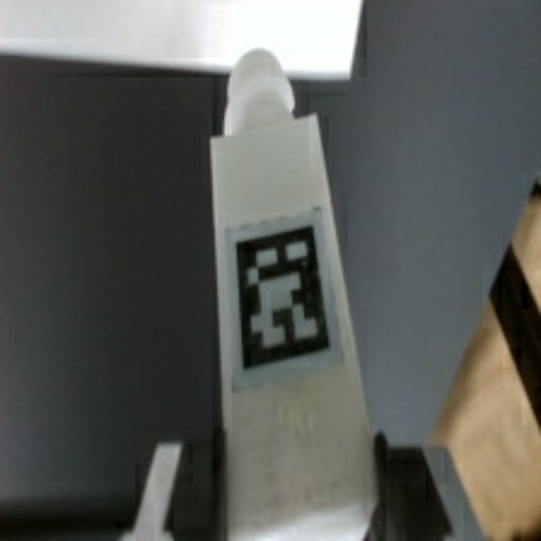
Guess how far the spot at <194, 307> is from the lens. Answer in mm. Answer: About 285 millimeters from the camera.
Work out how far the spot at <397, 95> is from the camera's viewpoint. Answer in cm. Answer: Roughly 23.1 centimeters.
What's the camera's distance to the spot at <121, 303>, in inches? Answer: Looks like 10.9 inches.
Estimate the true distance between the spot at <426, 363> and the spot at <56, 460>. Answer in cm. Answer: I get 33.0 centimeters.
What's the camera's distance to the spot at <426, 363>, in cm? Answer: Somewhere near 33.0 centimeters.
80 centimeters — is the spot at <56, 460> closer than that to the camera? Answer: Yes
